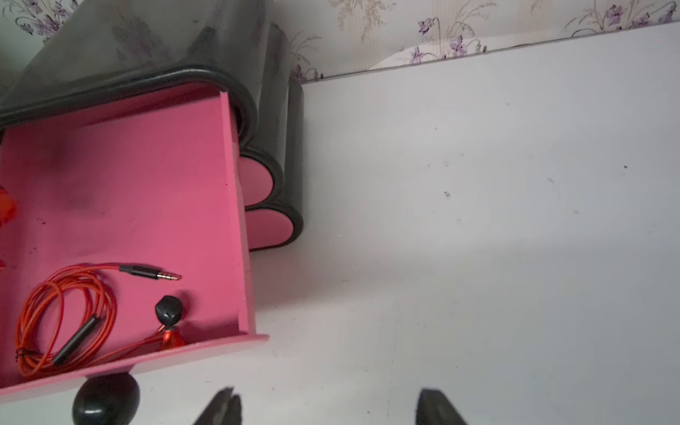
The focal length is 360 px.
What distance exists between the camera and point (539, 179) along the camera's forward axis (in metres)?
0.35

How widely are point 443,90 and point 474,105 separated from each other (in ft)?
0.15

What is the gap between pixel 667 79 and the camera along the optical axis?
0.40 m

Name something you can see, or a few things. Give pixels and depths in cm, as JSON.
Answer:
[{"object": "drawer", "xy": [138, 171], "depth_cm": 25.2}]

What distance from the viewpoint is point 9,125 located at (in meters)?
0.23

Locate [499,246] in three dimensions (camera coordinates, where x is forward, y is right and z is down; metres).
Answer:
(0.316, 0.134, 0.026)

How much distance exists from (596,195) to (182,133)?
34.8cm

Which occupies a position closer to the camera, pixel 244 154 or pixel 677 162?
pixel 244 154

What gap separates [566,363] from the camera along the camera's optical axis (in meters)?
0.26

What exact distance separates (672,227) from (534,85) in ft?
0.65

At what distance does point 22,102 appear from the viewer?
231 mm

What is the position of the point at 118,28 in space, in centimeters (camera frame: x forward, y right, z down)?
(26.7, -17.2, -13.3)

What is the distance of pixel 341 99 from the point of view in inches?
18.71

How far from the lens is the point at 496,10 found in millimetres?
484

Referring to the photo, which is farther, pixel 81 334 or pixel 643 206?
pixel 643 206

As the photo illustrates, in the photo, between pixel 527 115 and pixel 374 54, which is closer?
pixel 527 115

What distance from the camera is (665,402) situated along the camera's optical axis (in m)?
0.24

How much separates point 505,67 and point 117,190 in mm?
443
